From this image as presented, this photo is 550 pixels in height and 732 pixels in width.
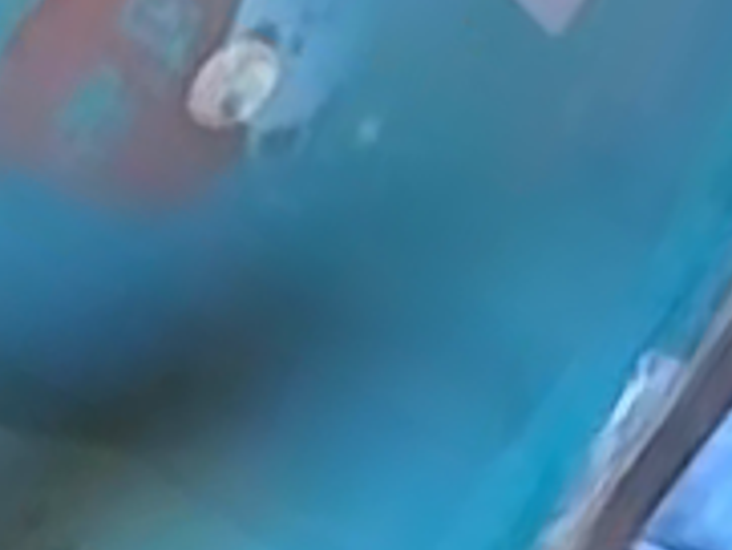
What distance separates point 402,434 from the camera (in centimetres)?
43.8

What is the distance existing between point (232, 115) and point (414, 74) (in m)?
0.04

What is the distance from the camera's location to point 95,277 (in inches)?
14.14

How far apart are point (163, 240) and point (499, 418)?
112 millimetres

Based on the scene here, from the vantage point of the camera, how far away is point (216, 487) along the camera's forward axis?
0.40m

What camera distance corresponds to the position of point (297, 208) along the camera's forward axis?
0.39 m

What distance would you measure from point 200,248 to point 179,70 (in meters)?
0.03

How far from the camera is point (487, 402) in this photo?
45.5 centimetres

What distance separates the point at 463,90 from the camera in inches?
16.14

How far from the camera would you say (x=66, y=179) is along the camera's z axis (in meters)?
0.35

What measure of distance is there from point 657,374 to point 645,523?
0.114 ft

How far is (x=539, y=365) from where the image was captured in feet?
1.53

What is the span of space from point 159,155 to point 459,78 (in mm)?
68

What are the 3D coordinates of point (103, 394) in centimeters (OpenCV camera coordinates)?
(-4.0, 1.8, 37.0)

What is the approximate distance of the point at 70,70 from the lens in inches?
13.36

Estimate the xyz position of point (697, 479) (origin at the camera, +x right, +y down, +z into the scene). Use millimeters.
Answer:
(70, 43, 520)

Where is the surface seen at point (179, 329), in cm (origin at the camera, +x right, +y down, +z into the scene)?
(-2.9, 0.8, 37.8)

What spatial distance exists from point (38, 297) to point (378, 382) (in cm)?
9.0
